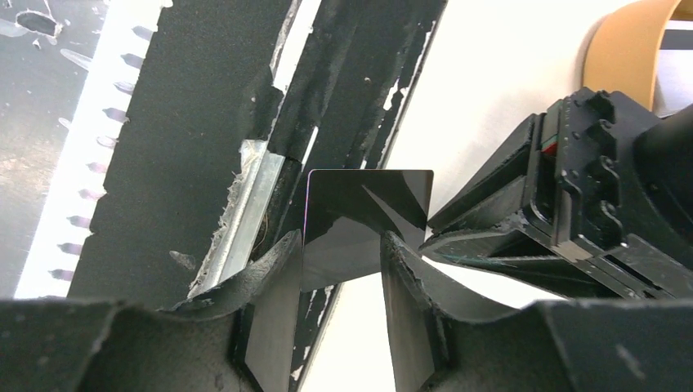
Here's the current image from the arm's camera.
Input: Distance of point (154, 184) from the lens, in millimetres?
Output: 140 millimetres
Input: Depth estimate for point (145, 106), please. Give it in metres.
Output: 0.133 metres
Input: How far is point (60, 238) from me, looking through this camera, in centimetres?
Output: 13.3 centimetres
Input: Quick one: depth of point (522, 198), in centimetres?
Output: 12.1 centimetres
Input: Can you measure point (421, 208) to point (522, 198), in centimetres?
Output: 7.7 centimetres
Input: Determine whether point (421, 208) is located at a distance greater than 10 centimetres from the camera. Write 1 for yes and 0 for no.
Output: 1
